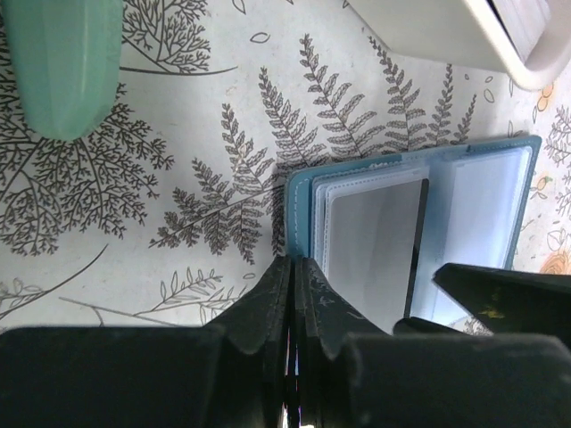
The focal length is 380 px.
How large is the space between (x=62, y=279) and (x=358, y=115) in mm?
121

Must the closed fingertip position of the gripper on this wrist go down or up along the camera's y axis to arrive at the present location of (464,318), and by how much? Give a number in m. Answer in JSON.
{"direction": "down", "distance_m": 0.044}

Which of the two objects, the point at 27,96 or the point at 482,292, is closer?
the point at 27,96

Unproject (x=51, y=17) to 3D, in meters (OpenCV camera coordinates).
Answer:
(-0.049, -0.041, 0.082)

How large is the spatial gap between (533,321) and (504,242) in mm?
73

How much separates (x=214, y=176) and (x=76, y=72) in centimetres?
5.6

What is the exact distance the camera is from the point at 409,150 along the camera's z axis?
0.17 meters

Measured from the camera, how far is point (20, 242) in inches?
4.56

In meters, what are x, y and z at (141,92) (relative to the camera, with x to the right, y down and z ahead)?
(-0.043, -0.037, 0.117)

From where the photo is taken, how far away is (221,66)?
0.12 metres

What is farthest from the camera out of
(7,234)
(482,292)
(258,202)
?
(482,292)

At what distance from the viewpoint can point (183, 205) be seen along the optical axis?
134mm

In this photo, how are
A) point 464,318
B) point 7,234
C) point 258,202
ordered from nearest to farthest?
point 7,234 < point 258,202 < point 464,318

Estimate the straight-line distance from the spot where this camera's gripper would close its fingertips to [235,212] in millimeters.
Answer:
31

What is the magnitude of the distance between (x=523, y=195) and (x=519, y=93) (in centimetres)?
5.8

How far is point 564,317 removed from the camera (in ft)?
0.48

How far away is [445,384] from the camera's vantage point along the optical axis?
0.03 meters

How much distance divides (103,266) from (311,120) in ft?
0.29

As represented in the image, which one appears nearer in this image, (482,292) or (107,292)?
(107,292)

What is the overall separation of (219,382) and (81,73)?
3.16 inches

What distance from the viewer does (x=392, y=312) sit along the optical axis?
19.1cm

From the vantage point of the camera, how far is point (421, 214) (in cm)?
17.8

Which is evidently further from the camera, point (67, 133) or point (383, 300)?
point (383, 300)

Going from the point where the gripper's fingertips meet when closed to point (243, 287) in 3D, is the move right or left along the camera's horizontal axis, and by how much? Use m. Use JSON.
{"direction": "left", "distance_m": 0.021}

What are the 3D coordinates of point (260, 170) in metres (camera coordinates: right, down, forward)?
(-0.009, -0.016, 0.143)

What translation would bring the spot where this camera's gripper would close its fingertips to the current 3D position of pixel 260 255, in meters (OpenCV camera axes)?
(-0.014, -0.004, 0.006)

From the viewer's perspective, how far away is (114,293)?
13.3cm
